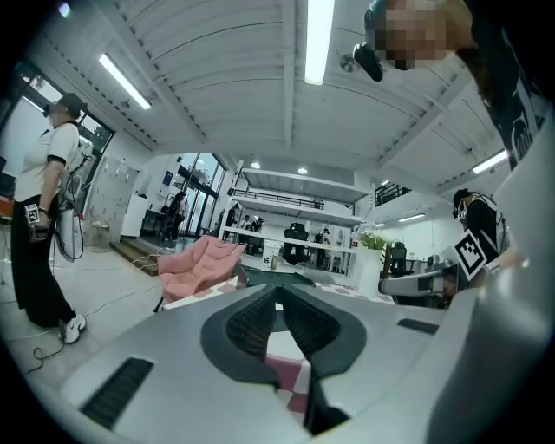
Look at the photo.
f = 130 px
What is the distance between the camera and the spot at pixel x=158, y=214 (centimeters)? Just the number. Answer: 325.7
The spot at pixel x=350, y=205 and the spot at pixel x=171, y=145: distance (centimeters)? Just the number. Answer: 458.3
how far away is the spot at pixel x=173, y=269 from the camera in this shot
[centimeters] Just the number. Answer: 103.0
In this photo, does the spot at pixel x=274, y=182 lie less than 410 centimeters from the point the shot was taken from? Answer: Yep.
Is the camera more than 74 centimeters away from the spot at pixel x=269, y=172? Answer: Yep.
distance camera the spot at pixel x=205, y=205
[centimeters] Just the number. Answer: 614.8
